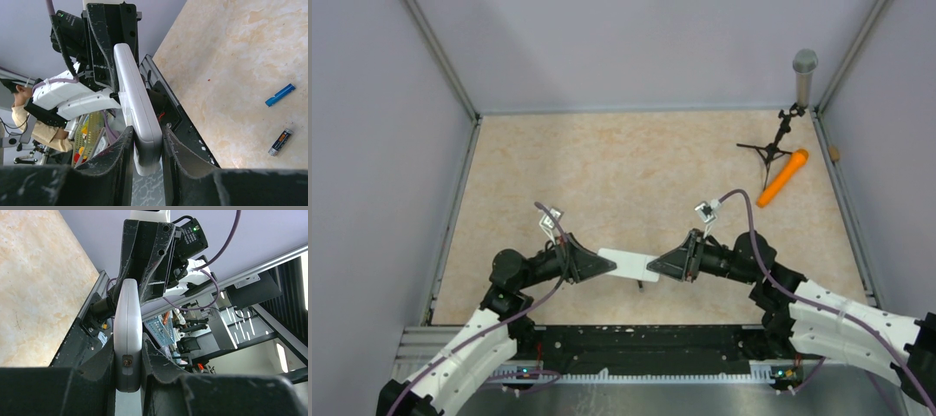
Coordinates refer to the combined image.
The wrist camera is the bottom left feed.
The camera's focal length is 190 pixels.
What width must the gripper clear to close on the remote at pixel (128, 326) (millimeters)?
16 mm
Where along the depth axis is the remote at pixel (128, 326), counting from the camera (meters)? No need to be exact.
0.10 m
